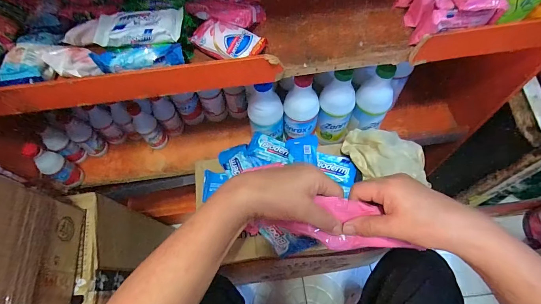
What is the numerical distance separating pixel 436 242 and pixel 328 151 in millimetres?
336

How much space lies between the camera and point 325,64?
42.0 cm

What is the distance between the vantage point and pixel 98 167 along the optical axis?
2.153 feet

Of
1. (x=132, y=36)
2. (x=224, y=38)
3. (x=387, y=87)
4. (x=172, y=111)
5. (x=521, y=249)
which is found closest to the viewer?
(x=521, y=249)

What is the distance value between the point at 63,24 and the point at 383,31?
464 millimetres

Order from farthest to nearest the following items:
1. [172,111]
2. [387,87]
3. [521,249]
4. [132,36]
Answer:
[172,111]
[387,87]
[132,36]
[521,249]

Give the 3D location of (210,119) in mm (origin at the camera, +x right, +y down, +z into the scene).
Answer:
(-141, -77, 699)

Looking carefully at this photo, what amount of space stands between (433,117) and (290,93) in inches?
13.76

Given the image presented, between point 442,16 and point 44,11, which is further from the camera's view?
point 44,11

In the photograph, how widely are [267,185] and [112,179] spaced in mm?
496

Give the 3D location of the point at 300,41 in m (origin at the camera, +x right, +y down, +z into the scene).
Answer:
(0.044, -0.162, 0.436)

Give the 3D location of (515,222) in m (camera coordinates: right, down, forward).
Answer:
(0.762, 0.219, 0.926)

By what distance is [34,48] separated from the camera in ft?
1.27

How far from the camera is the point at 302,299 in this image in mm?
841

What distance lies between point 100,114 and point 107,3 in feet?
0.81

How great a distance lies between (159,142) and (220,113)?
0.486 feet

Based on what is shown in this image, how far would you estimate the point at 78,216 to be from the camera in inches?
18.94

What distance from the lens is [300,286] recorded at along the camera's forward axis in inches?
33.75

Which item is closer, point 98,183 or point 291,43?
point 291,43

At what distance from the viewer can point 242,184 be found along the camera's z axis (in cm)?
29.7

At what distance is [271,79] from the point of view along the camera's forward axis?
1.376ft

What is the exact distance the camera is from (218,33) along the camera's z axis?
415 mm

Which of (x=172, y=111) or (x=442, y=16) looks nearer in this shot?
(x=442, y=16)
